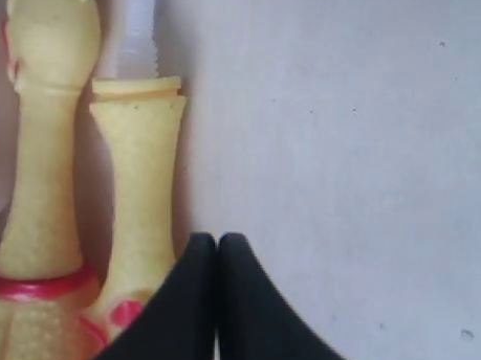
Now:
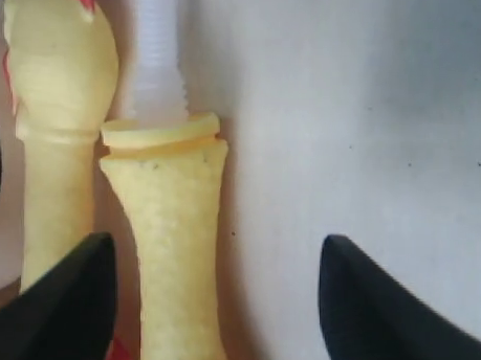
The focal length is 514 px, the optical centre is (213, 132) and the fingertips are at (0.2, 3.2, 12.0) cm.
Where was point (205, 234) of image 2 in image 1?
[166, 160]
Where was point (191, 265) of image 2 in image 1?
[155, 182]
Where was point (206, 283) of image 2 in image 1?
[165, 196]
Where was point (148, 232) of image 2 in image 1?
[125, 157]
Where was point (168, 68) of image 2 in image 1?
[145, 39]
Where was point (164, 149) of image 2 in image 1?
[142, 95]
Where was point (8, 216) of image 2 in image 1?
out of view
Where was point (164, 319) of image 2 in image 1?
[132, 223]
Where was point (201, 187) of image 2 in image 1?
[167, 126]
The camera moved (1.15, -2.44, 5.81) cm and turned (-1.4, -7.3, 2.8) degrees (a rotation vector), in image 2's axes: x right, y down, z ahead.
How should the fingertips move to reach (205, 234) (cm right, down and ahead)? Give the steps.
Same point in image 1: (166, 160)
Lens distortion: small
Without the rotation = (166, 160) rotated by (1.4, 7.3, -2.8) degrees = (233, 148)
Shift in y = 148 - 234 = -86 px
Pixels from centre = 148 - 132 = 16 px
Depth = (focal length * move down - pixels from centre * move ahead) / shift = (514 * (-2.44) - 16 * 5.81) / (-86) = (-1254.16 - 92.96) / (-86) = -1347.12 / (-86) = 15.7 cm
Right of the camera = (x - centre x) * depth / focal length = (205 - 213) * 15.7 / 514 = -0.2 cm
Down from the camera = (y - centre y) * depth / focal length = (234 - 132) * 15.7 / 514 = 3.1 cm
Offset = (right, down, depth) - fingertips = (-0.2, 3.1, 15.7) - (0.2, 3.2, 12.0) = (-0.4, -0.1, 3.7) cm
If I closed now, would that point be between the fingertips? no
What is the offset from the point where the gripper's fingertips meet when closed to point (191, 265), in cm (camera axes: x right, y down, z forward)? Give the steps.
Same point in image 1: (155, 182)
Lens distortion: small
Without the rotation = (155, 182) rotated by (1.4, 7.3, -2.8) degrees = (223, 170)
Shift in y = 170 - 265 = -95 px
Pixels from centre = 170 - 132 = 38 px
Depth = (focal length * move down - pixels from centre * move ahead) / shift = (514 * (-2.44) - 38 * 5.81) / (-95) = (-1254.16 - 220.78) / (-95) = -1474.94 / (-95) = 15.5 cm
Right of the camera = (x - centre x) * depth / focal length = (191 - 213) * 15.5 / 514 = -0.7 cm
Down from the camera = (y - centre y) * depth / focal length = (265 - 132) * 15.5 / 514 = 4.0 cm
Offset = (right, down, depth) - fingertips = (-0.7, 4.0, 15.5) - (0.2, 3.2, 12.0) = (-0.9, 0.8, 3.5) cm
If I closed now, would that point be between the fingertips? no
